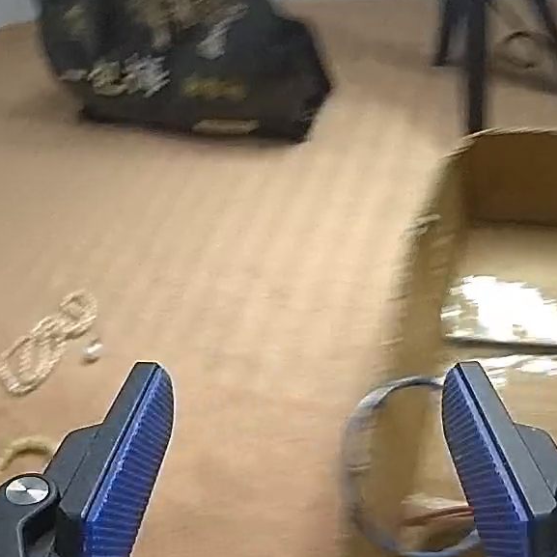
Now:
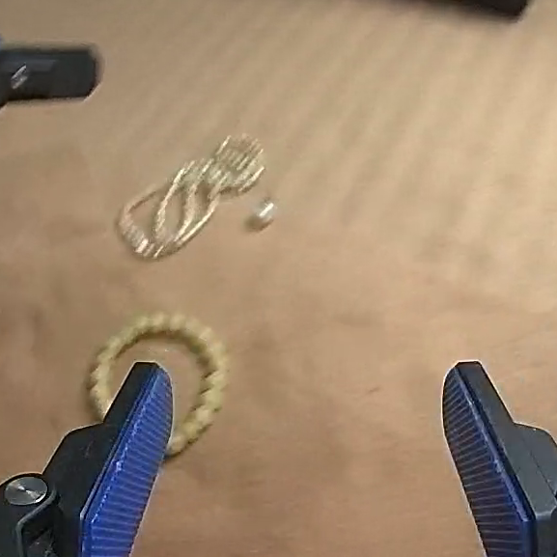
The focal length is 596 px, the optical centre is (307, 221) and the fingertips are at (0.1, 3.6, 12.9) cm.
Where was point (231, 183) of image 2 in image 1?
[72, 329]
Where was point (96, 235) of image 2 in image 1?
out of view
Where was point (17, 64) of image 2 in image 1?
out of view
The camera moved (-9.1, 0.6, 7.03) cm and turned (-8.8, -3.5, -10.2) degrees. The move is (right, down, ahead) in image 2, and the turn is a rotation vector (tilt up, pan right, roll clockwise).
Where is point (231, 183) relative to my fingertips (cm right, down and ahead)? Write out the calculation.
Same point in image 1: (72, 329)
Lens distortion: too large to triangulate
Depth by eye ≈ 28.4 cm
Right of the camera = (x − centre x) × depth / focal length = (231 − 307) × 28.4 / 596 = -3.6 cm
Down from the camera = (y − centre y) × depth / focal length = (183 − 221) × 28.4 / 596 = -1.8 cm
From the fingertips = (right, down, depth) − fingertips = (-3.6, -1.8, 28.4) − (0.1, 3.6, 12.9) = (-3.7, -5.4, 15.5) cm
Between the fingers? no
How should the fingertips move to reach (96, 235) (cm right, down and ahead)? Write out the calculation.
Same point in image 1: out of view, so can't triangulate
Depth by eye ≈ 28.0 cm
Right of the camera ≈ -10.4 cm
Down from the camera ≈ 0.7 cm
From the fingertips = (right, down, depth) − fingertips = (-10.4, 0.7, 28.0) − (0.1, 3.6, 12.9) = (-10.5, -2.9, 15.1) cm
Between the fingers? no
